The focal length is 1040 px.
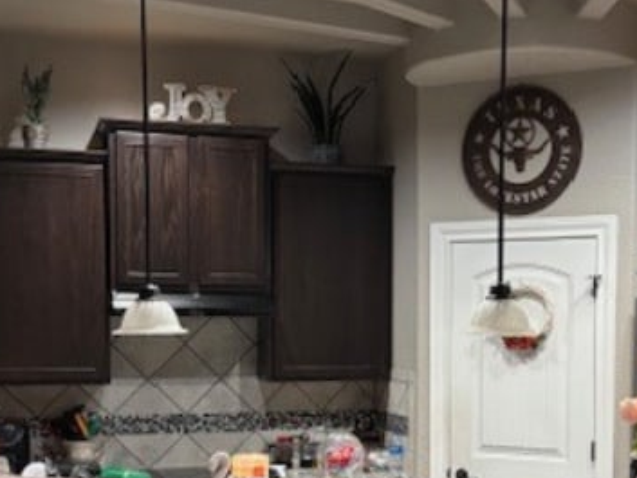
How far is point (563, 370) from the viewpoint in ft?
16.0

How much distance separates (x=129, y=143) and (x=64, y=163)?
32cm

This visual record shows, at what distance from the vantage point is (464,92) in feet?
16.9

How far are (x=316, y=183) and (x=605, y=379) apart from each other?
5.79ft

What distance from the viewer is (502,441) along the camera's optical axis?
504cm

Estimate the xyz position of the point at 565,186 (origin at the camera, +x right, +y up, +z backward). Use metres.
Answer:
(1.17, 0.25, -4.86)

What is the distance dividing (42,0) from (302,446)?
8.32ft

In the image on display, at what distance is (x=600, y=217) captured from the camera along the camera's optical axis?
4750 millimetres

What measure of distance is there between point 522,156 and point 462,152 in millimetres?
315

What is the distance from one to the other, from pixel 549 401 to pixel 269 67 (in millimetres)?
2334

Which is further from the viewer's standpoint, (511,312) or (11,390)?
(11,390)

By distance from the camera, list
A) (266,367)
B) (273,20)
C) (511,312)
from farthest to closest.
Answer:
(266,367), (273,20), (511,312)

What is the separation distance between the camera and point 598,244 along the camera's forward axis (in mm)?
4765

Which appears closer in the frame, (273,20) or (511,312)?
(511,312)

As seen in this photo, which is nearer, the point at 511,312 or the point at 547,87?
the point at 511,312

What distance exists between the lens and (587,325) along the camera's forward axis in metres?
4.80

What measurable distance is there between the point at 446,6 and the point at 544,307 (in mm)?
1500

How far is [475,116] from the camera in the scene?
201 inches

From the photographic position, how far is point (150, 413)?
18.1ft

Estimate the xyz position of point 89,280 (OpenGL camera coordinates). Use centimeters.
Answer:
(-109, -19, -509)

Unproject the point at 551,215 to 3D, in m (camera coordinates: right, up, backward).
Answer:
(1.11, 0.11, -4.89)

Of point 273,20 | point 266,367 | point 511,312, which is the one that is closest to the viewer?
point 511,312

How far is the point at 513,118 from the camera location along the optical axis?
5.04 metres
